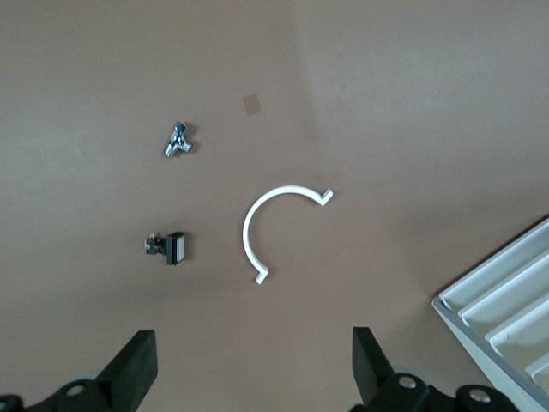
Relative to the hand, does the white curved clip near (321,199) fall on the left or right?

right

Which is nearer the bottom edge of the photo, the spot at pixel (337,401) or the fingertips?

the spot at pixel (337,401)

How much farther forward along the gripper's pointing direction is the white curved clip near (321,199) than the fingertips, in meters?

0.389

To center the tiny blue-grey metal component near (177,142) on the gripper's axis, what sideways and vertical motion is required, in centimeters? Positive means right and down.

(-14.8, -13.7)

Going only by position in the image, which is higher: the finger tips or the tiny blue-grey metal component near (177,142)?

the tiny blue-grey metal component near (177,142)

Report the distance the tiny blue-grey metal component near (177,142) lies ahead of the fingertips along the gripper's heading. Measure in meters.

0.377

